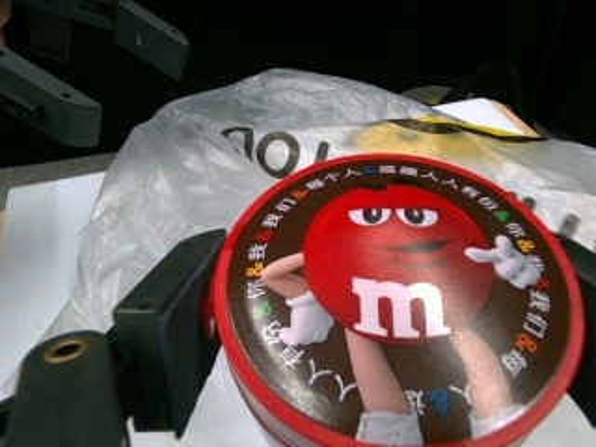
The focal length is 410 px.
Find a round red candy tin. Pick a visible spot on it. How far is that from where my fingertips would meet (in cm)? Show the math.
Where the fingertips would meet: pixel (366, 247), depth ≈ 11.2 cm
Round red candy tin: pixel (399, 317), depth ≈ 5.5 cm
Forward = object depth − fingertip depth = 5.5 − 11.2 = -5.7 cm
Right of the fingertips ≈ 0.0 cm
Down from the fingertips ≈ 0.6 cm
Straight-line distance = √(forward² + right² + down²) = √((-5.7)² + 0.0² + 0.6²) = 5.7 cm
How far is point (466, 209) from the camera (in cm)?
6.9
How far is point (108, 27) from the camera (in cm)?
21.6
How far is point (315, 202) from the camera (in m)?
0.07
